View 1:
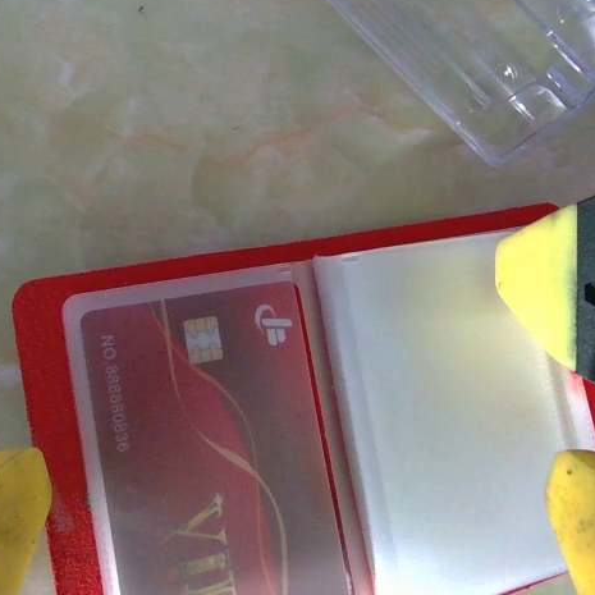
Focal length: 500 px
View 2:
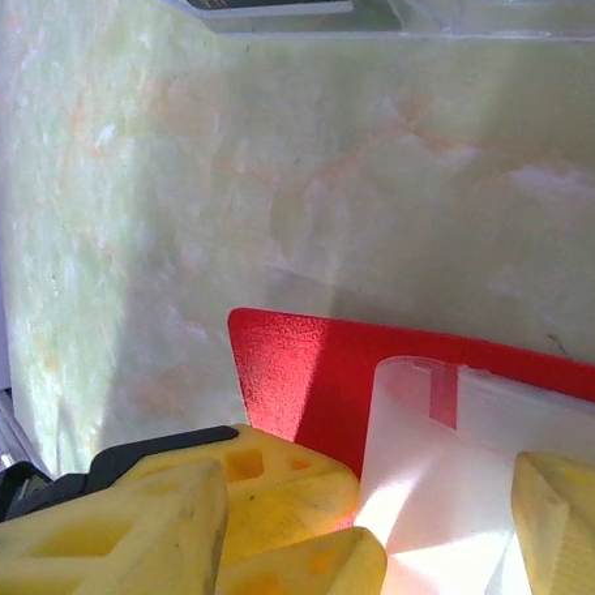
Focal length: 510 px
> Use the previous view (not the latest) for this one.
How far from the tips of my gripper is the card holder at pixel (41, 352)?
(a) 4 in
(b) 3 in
b
